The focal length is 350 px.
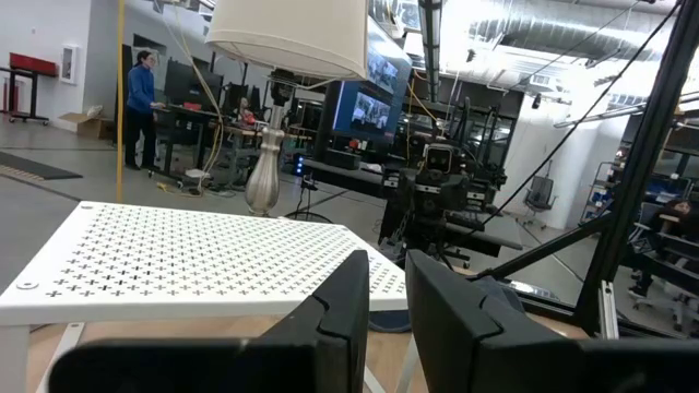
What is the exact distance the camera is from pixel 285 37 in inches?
19.22

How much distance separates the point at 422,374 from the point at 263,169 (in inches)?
15.96

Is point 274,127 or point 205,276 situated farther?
point 274,127

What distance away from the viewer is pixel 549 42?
3.790m

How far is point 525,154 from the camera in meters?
4.587

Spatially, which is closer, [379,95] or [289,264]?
[289,264]

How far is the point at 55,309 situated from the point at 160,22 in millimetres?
5496

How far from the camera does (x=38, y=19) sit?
4.341 metres

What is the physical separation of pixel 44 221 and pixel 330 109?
98.07 inches

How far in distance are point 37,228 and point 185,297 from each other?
2.886 meters

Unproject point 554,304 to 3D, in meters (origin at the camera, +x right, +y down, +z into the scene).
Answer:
(0.415, 0.213, 0.721)

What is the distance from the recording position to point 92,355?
36 millimetres

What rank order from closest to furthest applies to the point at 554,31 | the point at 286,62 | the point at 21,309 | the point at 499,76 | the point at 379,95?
the point at 21,309, the point at 286,62, the point at 379,95, the point at 554,31, the point at 499,76

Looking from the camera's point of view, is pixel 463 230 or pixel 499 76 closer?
pixel 463 230

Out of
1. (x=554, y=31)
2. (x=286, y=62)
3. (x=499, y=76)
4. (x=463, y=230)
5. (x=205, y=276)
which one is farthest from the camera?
(x=499, y=76)

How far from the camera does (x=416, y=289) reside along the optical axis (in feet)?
0.300

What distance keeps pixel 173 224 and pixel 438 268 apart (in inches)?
13.80

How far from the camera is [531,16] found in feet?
12.235

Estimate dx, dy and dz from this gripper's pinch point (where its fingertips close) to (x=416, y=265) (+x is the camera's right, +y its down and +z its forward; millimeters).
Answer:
(7, -2, -16)

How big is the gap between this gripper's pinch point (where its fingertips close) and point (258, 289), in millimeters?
192

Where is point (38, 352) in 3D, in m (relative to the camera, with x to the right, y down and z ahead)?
(-0.302, 0.146, 0.337)

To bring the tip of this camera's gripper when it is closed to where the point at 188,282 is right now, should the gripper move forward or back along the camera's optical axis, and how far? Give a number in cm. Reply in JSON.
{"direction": "forward", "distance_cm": 15.3}

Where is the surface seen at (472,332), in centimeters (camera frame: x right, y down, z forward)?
(2.1, 2.3, 6.0)

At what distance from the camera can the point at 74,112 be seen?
4716 millimetres

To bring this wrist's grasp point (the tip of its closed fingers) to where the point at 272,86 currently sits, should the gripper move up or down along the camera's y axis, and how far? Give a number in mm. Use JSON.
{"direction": "up", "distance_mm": 207}

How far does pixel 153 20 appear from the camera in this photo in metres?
4.545

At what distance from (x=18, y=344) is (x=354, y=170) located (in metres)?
1.191
